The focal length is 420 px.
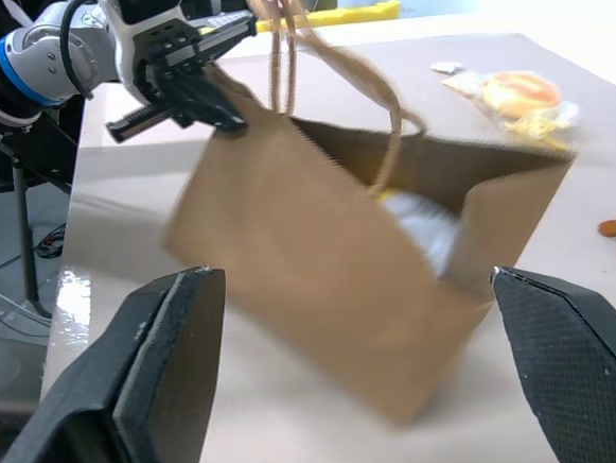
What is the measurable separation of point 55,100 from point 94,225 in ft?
0.370

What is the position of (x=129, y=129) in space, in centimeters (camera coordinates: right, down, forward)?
(-13.1, -7.5, 31.1)

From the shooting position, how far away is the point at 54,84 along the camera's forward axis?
32.7 cm

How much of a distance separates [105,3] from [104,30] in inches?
1.96

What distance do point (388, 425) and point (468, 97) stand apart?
0.490 meters

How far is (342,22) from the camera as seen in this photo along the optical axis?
0.904 metres

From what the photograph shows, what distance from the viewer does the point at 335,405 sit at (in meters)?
0.251

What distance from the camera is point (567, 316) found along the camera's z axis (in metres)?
0.073

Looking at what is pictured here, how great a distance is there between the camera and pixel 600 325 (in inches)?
2.68

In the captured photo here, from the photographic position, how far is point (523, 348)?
3.47 inches

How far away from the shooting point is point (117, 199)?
419 mm

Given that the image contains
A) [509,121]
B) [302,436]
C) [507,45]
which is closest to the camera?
[302,436]

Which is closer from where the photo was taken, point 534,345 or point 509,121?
point 534,345

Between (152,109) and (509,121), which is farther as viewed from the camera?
(509,121)

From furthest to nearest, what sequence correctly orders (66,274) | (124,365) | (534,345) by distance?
(66,274)
(534,345)
(124,365)

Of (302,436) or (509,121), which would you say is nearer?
(302,436)

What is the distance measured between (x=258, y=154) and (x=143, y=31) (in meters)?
0.113

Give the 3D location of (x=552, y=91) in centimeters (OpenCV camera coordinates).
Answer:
(31.1, -17.7, 52.9)

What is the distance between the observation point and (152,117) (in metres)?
0.304

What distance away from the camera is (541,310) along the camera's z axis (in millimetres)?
81

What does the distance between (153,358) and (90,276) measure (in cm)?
32.2

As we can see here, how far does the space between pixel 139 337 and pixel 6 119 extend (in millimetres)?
373

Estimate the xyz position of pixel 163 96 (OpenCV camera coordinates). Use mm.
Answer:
(-99, -92, 289)
